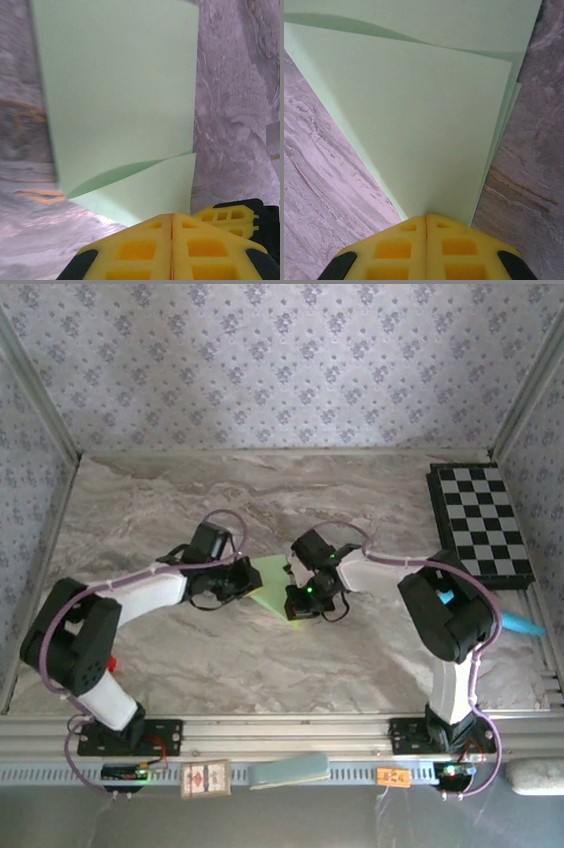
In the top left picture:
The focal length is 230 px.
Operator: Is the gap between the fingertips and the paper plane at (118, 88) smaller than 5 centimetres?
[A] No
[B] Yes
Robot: [A] No
